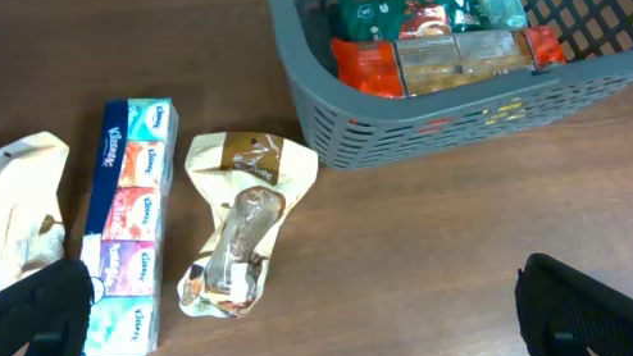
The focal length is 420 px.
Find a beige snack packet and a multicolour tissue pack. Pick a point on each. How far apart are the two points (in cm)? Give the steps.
Beige snack packet: pixel (253, 170), depth ≈ 46.7 cm
Multicolour tissue pack: pixel (121, 252), depth ≈ 41.1 cm
Gap in the image plane ≈ 14.5 cm
Depth gap = 46.7 − 41.1 = 5.6 cm
Distance = √(gap in the image plane² + depth gap²) = √(14.5² + 5.6²) = 15.5 cm
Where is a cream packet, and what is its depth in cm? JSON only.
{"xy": [1, 188], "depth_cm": 41.8}
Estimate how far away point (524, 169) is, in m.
0.55
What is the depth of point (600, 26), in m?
0.49
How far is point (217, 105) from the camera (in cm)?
54.5
